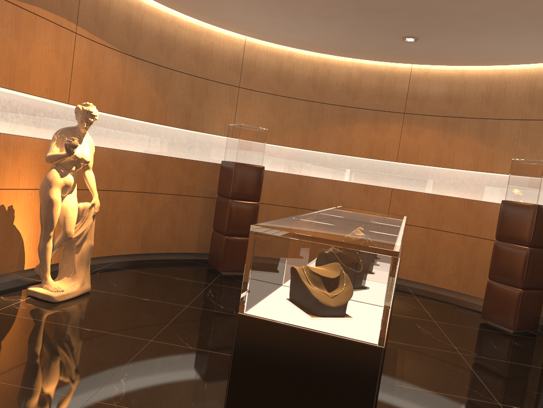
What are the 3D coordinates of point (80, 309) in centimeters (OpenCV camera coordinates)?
(-170, 94, 417)

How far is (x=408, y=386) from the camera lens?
11.6ft

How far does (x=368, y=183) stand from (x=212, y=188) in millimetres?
2414

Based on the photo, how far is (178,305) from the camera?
4.70 m

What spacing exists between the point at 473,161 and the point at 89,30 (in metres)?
5.27

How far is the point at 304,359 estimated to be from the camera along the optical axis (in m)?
1.89

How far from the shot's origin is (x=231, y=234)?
623 cm

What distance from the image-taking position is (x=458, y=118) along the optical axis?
6.83 m

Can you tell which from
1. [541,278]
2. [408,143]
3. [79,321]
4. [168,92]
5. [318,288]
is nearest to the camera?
[318,288]

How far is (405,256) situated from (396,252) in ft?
18.6

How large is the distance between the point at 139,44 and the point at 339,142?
3257 mm

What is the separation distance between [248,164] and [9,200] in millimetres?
2837

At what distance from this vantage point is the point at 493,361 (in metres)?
4.36

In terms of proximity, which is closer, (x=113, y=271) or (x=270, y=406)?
(x=270, y=406)

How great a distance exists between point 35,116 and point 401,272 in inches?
212

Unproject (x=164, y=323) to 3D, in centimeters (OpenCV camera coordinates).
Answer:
(-94, 105, 414)

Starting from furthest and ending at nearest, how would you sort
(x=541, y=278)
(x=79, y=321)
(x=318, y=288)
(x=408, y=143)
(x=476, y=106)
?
(x=408, y=143)
(x=476, y=106)
(x=541, y=278)
(x=79, y=321)
(x=318, y=288)

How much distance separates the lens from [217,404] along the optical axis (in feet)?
9.45

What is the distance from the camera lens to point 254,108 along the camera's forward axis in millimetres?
7059

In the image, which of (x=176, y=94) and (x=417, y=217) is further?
(x=417, y=217)

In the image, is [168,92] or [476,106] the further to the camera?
[476,106]

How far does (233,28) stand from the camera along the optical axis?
6.49m

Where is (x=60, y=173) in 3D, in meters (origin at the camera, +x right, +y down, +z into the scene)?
(-1.91, -0.28, 4.25)
